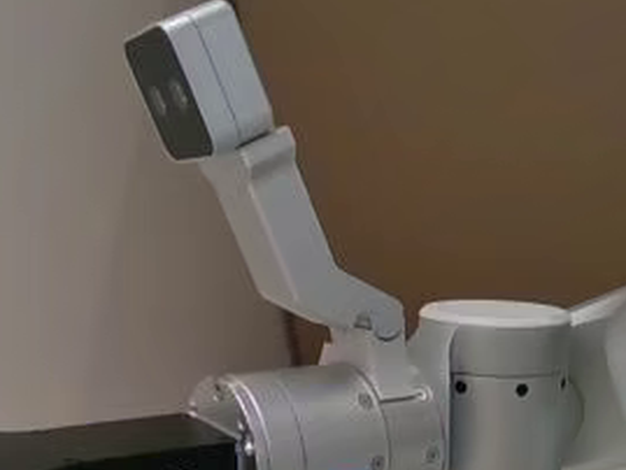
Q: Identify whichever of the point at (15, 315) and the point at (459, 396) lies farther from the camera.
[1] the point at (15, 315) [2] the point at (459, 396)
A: [1]
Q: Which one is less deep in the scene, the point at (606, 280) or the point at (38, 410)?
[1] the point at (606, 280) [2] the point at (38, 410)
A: [2]
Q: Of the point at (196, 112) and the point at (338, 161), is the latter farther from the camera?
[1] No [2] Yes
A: [2]
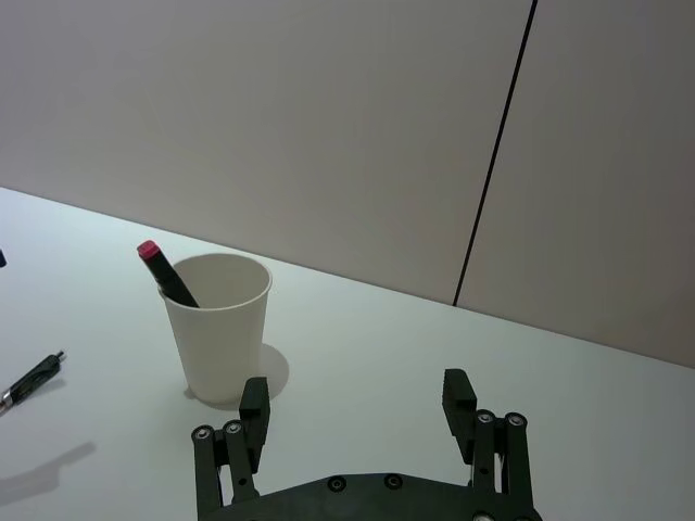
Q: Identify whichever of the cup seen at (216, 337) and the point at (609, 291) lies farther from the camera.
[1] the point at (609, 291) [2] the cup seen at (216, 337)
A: [1]
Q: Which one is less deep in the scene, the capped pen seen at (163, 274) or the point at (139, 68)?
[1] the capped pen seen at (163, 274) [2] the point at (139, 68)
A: [1]
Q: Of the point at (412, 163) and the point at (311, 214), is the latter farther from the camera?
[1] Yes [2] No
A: [1]
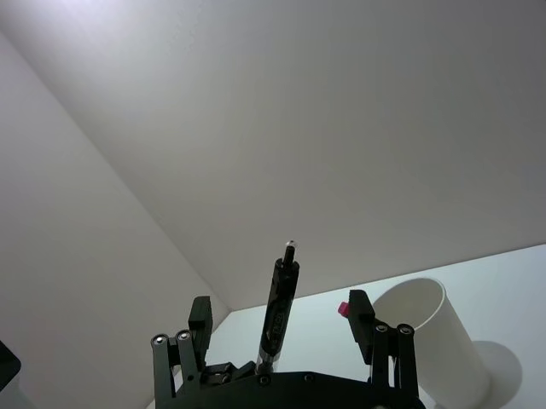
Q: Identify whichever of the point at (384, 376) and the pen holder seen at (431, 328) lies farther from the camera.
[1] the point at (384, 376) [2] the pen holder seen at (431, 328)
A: [2]
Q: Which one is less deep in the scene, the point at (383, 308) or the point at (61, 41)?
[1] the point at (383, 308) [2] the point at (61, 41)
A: [1]
